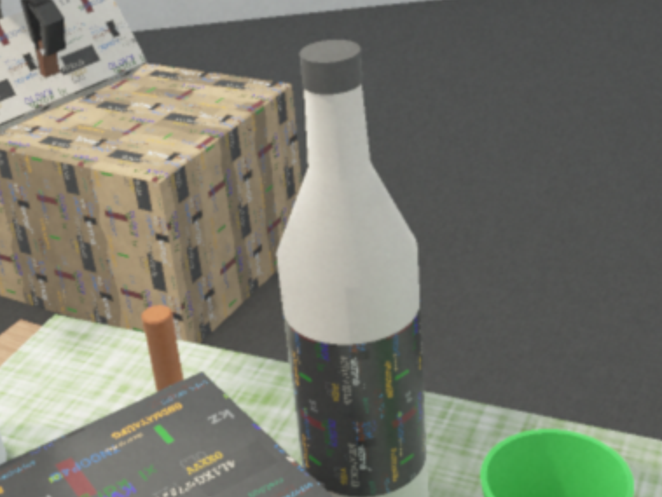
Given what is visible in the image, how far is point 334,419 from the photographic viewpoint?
621 mm

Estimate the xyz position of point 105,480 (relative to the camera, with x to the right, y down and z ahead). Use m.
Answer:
(-0.133, 0.138, 0.649)

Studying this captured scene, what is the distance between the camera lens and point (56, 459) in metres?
0.668

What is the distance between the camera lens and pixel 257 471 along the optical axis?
0.647 metres

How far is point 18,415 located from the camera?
79.8 cm

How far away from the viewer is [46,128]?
2.221m

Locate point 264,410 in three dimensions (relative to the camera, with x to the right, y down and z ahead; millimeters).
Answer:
(-47, 115, 784)

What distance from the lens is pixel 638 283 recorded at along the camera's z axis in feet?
7.477

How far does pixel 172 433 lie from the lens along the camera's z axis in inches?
26.83

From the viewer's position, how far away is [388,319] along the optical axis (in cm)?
59.0

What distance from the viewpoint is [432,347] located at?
7.030 feet
